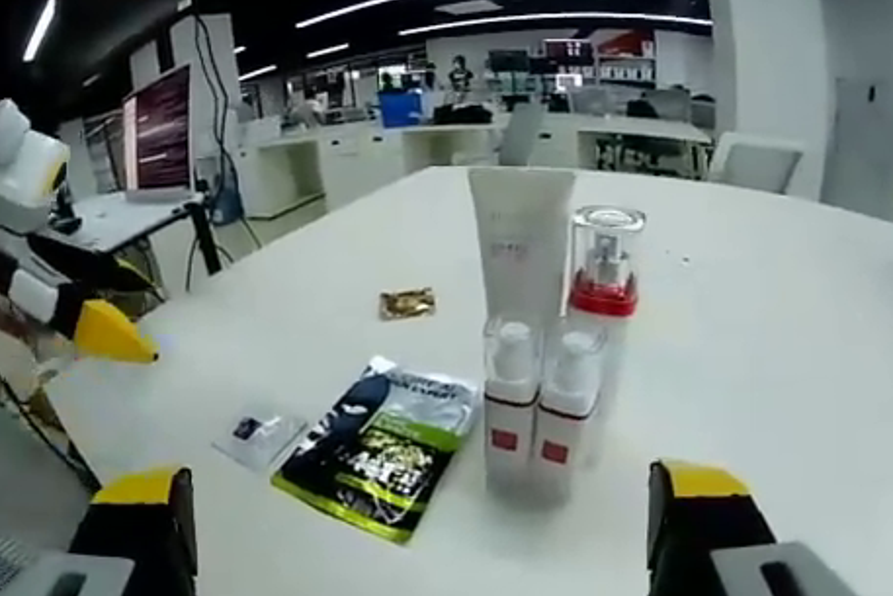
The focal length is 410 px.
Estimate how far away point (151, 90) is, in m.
0.63
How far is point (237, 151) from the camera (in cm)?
346.0
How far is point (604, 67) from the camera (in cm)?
485.6
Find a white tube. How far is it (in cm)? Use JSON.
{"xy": [518, 204], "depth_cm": 22.2}
